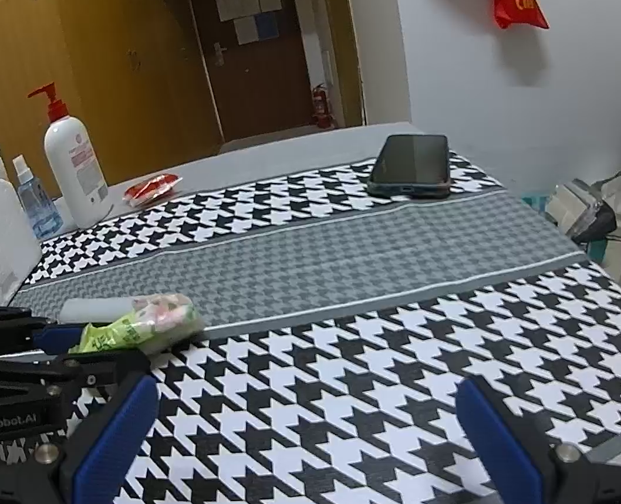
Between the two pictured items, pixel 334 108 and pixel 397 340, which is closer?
pixel 397 340

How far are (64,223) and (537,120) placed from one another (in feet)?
5.423

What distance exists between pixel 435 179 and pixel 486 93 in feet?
3.926

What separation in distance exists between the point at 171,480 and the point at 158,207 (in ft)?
1.099

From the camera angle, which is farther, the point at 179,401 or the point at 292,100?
the point at 292,100

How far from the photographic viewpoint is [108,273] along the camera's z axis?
0.961ft

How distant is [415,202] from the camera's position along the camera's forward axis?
0.302 meters

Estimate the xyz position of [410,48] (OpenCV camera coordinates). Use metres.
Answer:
(0.357, -0.733, 1.105)

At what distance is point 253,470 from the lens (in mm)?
129

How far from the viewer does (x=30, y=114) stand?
1.154m

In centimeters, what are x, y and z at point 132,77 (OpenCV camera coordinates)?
(-99.7, -100.8, 168.9)

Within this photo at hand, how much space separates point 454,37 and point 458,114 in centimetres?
30.8

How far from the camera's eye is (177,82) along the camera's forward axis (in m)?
2.462

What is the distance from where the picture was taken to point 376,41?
4.610 feet

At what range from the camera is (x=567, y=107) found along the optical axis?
3.972 ft

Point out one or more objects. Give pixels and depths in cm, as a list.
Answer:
- small extinguisher (320, 105): 354.6 cm
- tall wooden wardrobe (83, 38): 115.0 cm
- dark door (259, 44): 329.3 cm

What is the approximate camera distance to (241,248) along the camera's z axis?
11.18 inches

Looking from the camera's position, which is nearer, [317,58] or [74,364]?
[74,364]
